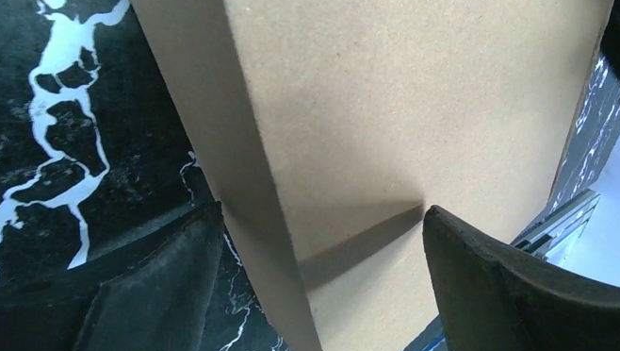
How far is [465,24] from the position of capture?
4.61 inches

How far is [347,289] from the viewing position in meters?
0.14

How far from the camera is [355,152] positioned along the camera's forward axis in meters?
0.11

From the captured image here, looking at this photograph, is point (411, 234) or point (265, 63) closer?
point (265, 63)

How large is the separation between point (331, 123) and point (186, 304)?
0.06 m

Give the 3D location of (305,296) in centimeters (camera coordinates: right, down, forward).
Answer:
(-0.1, 3.8, 12.9)

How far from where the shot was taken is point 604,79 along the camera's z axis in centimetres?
42.9

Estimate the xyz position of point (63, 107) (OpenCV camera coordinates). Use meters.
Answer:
(-0.070, -0.019, 0.118)

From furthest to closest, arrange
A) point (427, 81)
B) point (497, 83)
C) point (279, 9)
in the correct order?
point (497, 83) → point (427, 81) → point (279, 9)

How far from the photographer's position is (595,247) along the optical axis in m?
0.71

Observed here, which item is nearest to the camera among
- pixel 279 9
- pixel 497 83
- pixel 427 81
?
pixel 279 9

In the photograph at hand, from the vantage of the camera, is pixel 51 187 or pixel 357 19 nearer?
pixel 357 19

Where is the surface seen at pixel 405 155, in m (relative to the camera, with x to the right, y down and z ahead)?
(0.030, -0.006, 0.128)

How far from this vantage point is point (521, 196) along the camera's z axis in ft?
0.72

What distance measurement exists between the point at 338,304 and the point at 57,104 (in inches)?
4.21

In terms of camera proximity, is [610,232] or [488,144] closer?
[488,144]

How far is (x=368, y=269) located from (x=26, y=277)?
0.11 meters

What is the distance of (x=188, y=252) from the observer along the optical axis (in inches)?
4.63

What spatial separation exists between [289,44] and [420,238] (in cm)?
10.4

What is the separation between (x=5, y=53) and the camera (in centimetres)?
10.4

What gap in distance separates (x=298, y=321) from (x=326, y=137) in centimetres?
8.1

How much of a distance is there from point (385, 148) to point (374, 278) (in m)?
0.06

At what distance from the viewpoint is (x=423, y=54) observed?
11.1 cm
